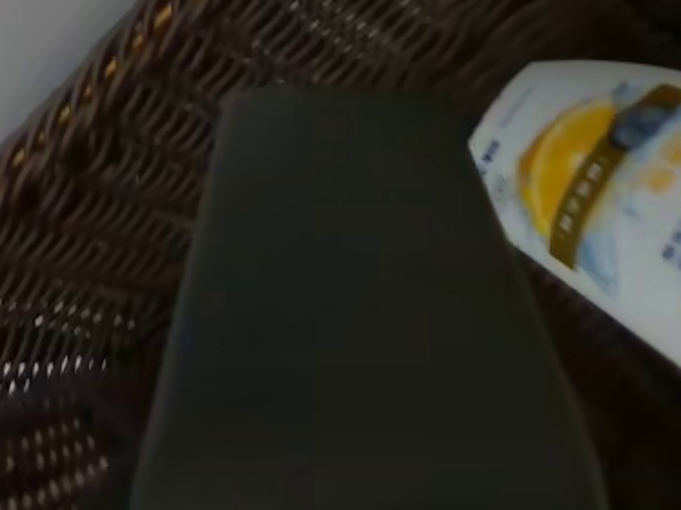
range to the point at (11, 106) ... 438 millimeters
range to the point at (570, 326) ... 354 millimeters
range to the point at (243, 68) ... 362 millimeters
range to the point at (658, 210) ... 250 millimeters
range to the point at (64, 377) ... 417 millimeters
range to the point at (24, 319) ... 400 millimeters
